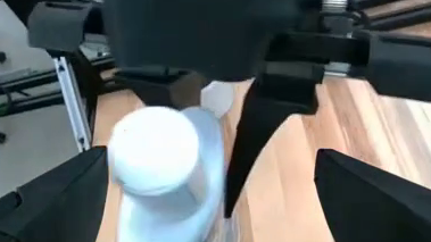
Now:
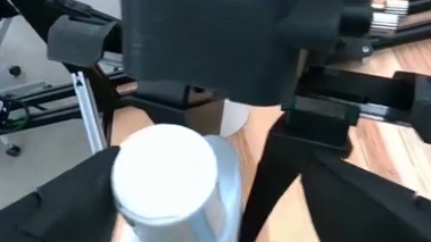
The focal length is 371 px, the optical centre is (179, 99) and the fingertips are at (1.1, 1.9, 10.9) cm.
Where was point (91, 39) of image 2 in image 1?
[71, 23]
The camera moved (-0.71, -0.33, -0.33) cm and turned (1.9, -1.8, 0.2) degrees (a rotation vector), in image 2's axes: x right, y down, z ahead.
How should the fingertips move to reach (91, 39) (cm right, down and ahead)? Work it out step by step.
In image 1: (71, 23)
Lens distortion: small
With the camera's turn undone = (71, 23) rotated by (-1.9, 1.8, -0.2) degrees = (84, 37)
Shift in x = 84 - 91 = -7 px, too small to triangulate
Depth ~ 16.2 cm
Right of the camera = (x - centre x) * depth / focal length = (91 - 179) * 16.2 / 371 = -3.8 cm
Down from the camera = (y - centre y) * depth / focal length = (39 - 99) * 16.2 / 371 = -2.6 cm
From the fingertips = (right, down, depth) - fingertips = (-3.8, -2.6, 16.2) - (1.1, 1.9, 10.9) = (-4.9, -4.5, 5.3) cm
Would closing now pinch that exact spot? no
